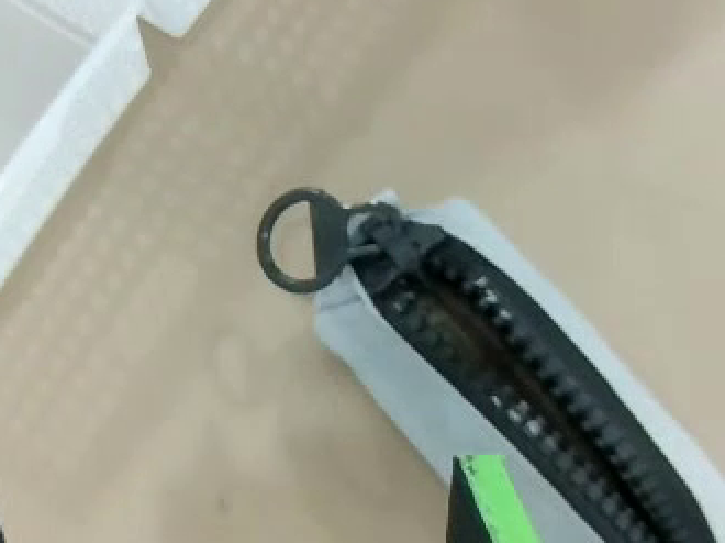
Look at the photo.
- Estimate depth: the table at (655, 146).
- 35.5cm
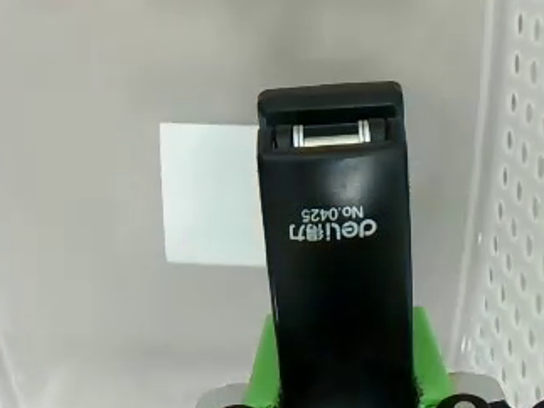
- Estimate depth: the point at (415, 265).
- 21.0cm
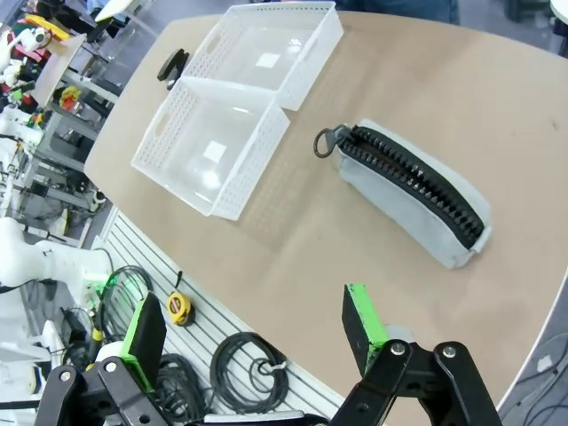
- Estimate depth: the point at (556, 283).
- 27.2cm
